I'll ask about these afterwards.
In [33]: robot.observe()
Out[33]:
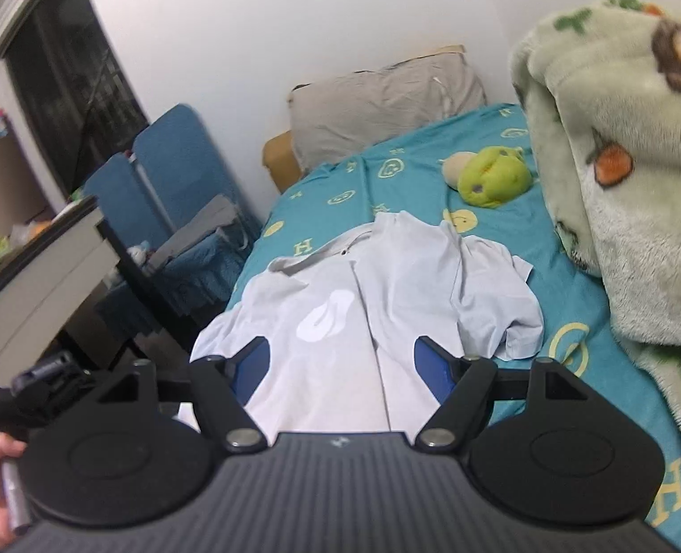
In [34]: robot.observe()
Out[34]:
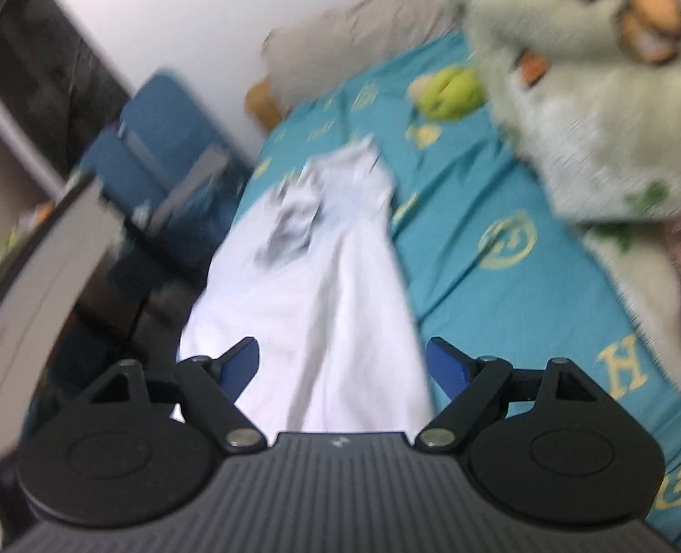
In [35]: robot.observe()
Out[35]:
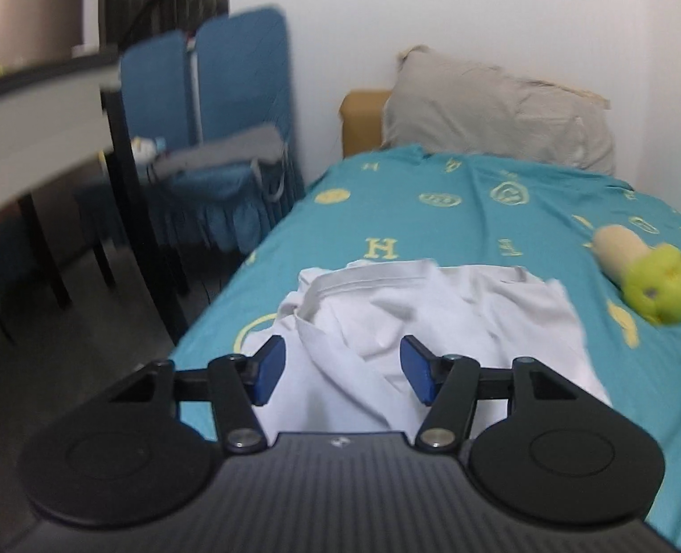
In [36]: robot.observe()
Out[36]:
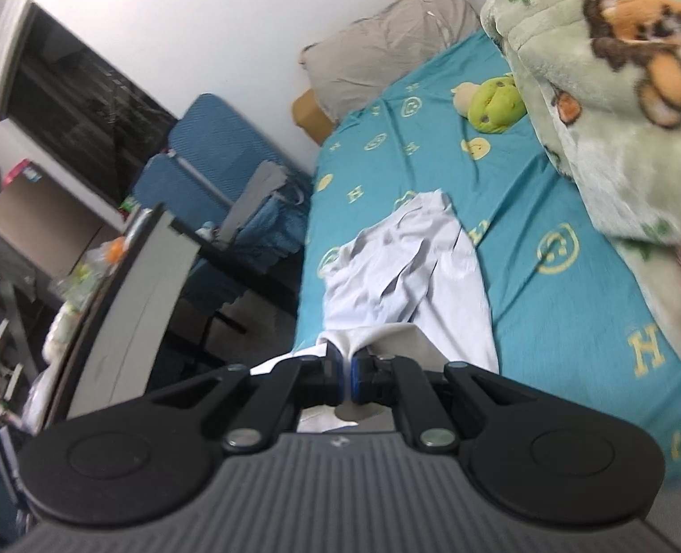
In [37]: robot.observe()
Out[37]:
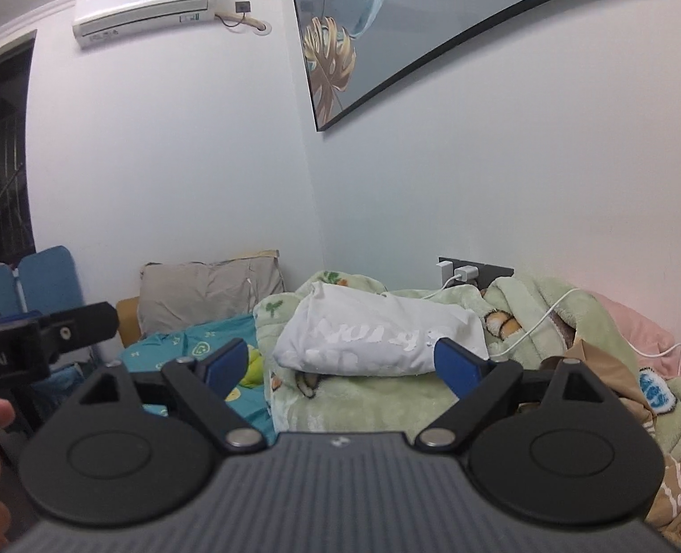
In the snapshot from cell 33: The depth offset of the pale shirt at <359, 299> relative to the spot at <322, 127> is -628 mm.
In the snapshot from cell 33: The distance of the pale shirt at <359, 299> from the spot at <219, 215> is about 957 mm.
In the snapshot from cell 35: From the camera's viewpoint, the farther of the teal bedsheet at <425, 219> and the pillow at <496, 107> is the pillow.
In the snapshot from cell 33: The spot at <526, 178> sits 479 mm from the camera.
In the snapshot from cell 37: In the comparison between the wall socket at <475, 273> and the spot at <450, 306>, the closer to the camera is the spot at <450, 306>.
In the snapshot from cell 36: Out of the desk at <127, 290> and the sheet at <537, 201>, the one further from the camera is the desk.
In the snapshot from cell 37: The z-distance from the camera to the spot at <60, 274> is 1224 mm.
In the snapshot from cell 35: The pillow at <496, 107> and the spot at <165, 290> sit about 949 mm from each other.
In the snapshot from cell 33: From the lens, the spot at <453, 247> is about 405 mm away.
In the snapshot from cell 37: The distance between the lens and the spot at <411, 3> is 623 mm.
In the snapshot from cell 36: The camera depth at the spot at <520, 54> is 272 mm.
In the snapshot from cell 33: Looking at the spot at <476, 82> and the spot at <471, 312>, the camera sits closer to the spot at <471, 312>.
